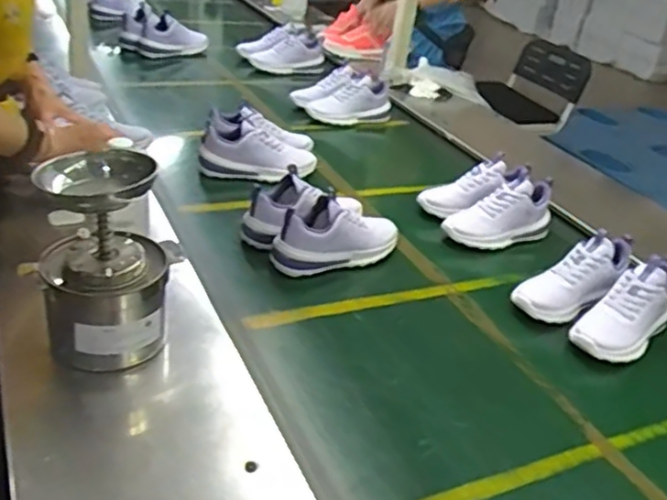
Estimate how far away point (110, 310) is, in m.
0.742
